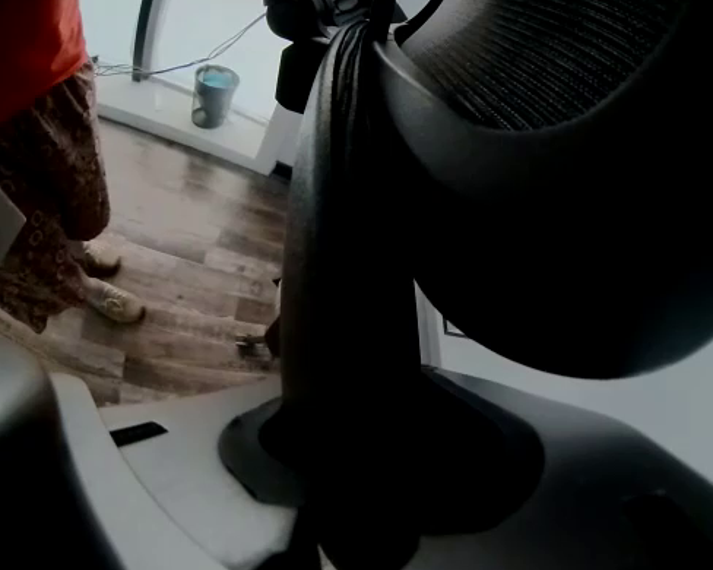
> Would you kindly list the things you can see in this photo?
I can see a person in patterned clothing and pale shoes, a wood-look floor, a small container on a ledge, some thin cables, and large black and grey equipment parts.
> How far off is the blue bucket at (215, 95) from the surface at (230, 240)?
about 0.749 m
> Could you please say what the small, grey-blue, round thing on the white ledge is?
It looks like a small bucket or cup-shaped container.
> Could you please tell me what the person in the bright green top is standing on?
The top is red; they're on a wood-look floor.
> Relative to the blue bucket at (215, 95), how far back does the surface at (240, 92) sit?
about 0.143 m
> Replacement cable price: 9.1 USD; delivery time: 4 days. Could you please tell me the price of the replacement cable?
9.1 USD
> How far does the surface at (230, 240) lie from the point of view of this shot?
about 0.969 m
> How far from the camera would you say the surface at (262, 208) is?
about 1.116 m
